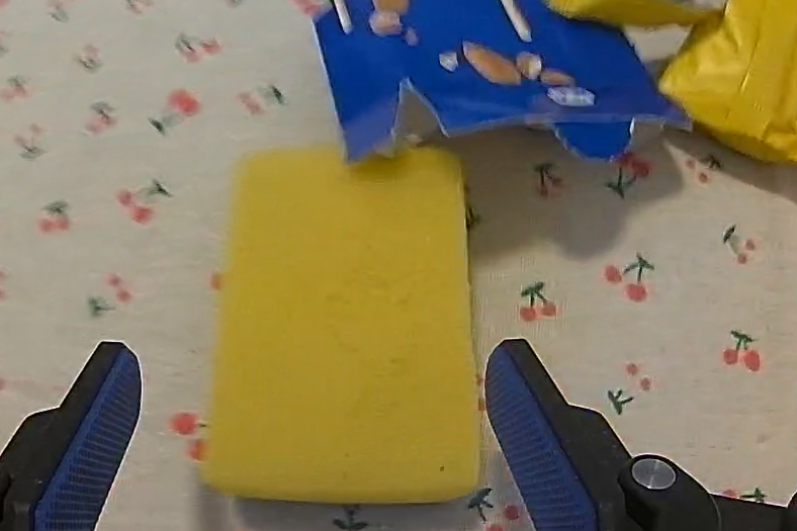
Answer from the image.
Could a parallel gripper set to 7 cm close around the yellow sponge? Yep.
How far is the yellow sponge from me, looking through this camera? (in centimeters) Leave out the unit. 12.9
